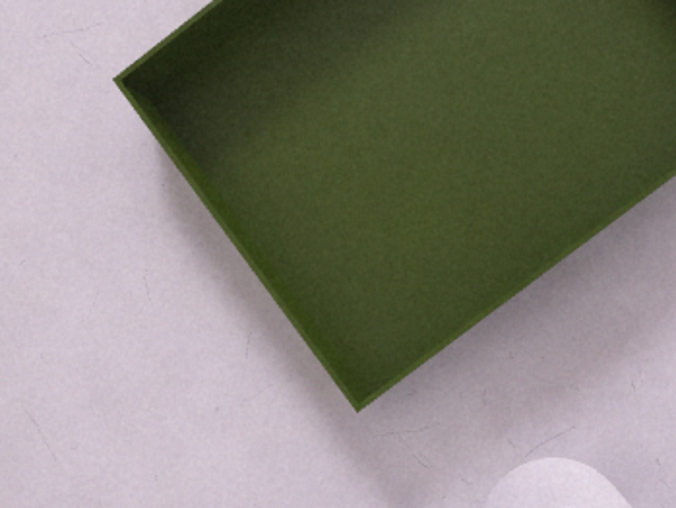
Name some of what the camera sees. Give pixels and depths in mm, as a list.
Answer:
- tray (454, 90): 244 mm

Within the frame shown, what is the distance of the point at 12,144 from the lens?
27.8cm

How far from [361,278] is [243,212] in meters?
0.049

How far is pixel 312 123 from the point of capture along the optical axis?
0.831 feet

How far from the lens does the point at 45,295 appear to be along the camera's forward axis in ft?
0.887

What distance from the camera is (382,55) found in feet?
0.822

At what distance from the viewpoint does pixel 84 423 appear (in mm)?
263

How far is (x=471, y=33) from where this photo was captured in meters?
0.245

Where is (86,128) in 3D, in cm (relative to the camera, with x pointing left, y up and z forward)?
(9.2, 4.5, 27.3)

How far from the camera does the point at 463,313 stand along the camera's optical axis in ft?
0.774

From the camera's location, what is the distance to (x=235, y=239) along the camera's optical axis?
0.232 meters

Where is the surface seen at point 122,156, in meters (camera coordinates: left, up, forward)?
(0.078, 0.035, 0.269)
